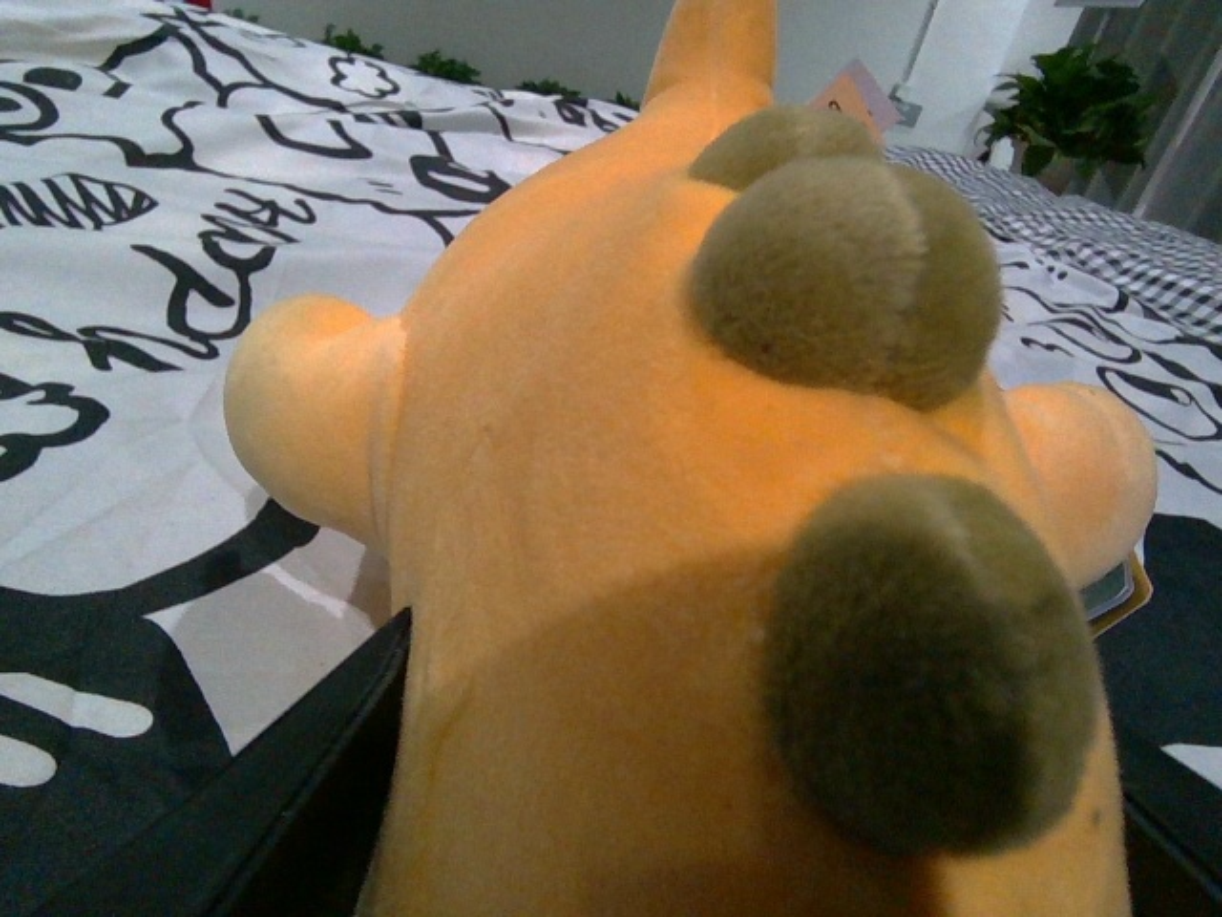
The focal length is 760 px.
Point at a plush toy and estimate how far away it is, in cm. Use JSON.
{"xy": [650, 575], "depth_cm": 6.3}
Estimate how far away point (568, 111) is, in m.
0.932
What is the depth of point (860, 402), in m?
0.064
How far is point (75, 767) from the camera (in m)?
0.130
